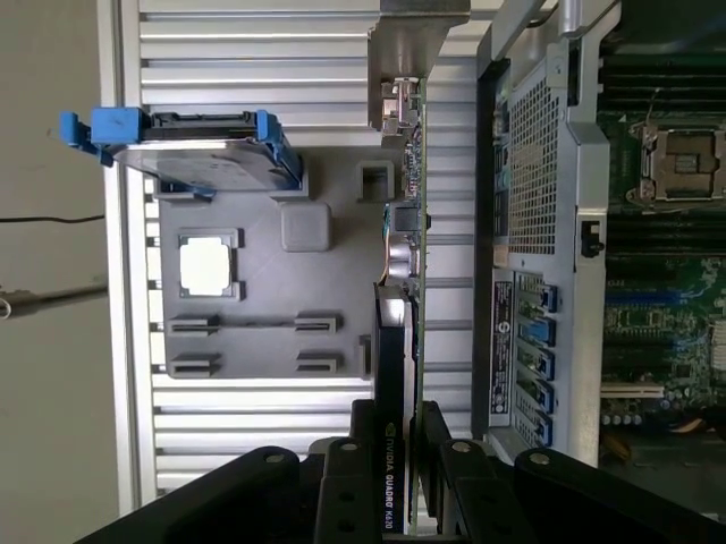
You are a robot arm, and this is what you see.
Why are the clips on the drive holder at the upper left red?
The clips on that drive holder are blue, not red.
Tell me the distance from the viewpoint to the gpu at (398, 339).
Approximately 148mm.
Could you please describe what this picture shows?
The picture shows a black gripper holding a graphics card above a grey fixture on a slatted metal surface, with a drive in a holder to the left and an open computer chassis to the right.
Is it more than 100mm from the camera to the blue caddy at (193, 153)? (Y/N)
Y.
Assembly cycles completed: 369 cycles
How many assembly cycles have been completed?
A total of 369 cycles have been completed.
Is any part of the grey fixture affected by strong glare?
Yes, the square item at the left of the grey fixture appears bright white with glare.
